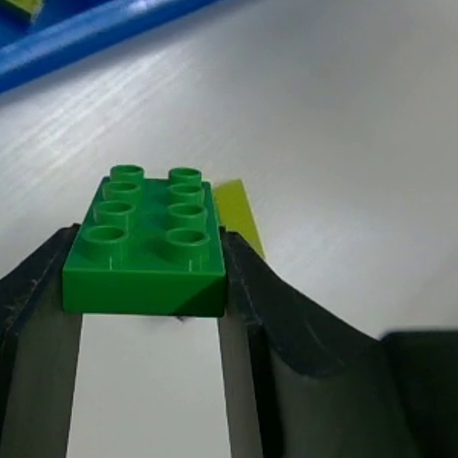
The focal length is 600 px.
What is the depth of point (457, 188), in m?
0.420
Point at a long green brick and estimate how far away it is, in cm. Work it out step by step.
Pixel: (145, 257)
Opposite edges: (76, 237), (220, 243)
Size in the image = √((220 - 76)² + (243 - 237)²) = 144 px
True size ≈ 3.0 cm
Distance = focal length · true size / size in the image = 600 · 3.0 / 144 = 12.5 cm
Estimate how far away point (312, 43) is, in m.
0.391
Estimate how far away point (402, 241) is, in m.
0.403
